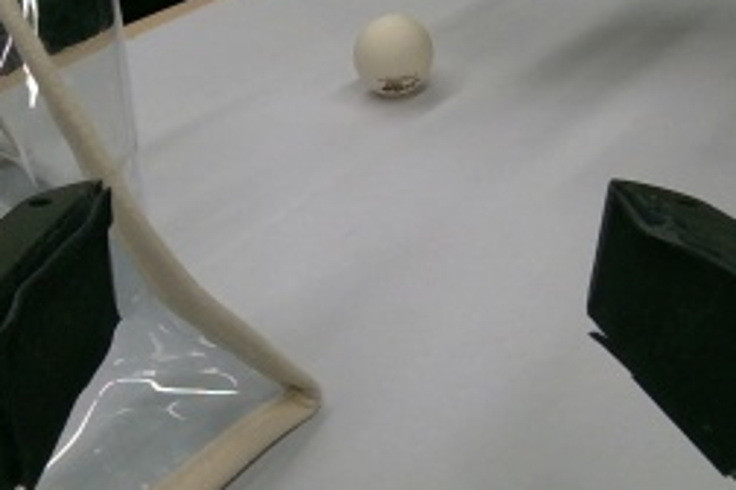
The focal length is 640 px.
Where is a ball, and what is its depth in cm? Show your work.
Pixel: (392, 48)
Endpoints: (392, 16), (392, 94)
Size in pixels = 94 − 16 = 78 px
Actual size ≈ 3.8 cm
Distance from the camera = focal length × actual size ÷ size in pixels = 640 × 3.8 ÷ 78 = 31.2 cm
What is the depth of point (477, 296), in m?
0.21
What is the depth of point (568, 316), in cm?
19.8
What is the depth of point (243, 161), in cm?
30.3
